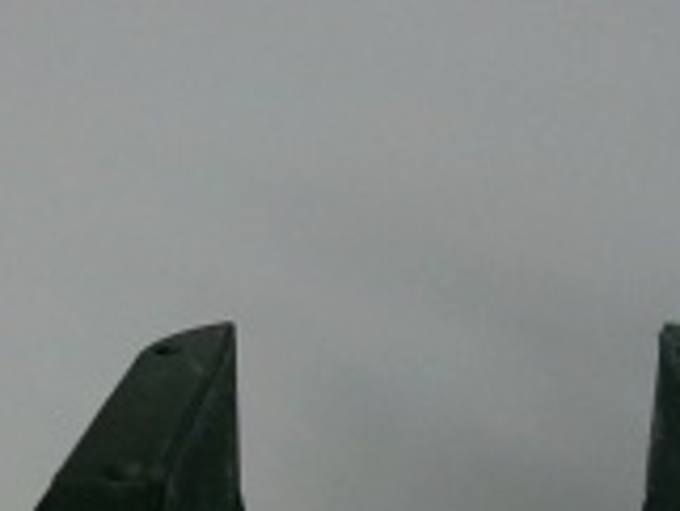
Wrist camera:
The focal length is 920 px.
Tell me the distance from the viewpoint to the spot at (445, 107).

Maybe 19.3 centimeters.

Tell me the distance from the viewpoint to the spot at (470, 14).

Maybe 20.6 centimeters.

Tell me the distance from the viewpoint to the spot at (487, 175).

Maybe 18.1 centimeters.

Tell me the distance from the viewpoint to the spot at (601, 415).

Maybe 14.9 centimeters.

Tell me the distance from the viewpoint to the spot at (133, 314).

Maybe 18.1 centimeters.

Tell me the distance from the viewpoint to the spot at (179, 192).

Maybe 19.6 centimeters.

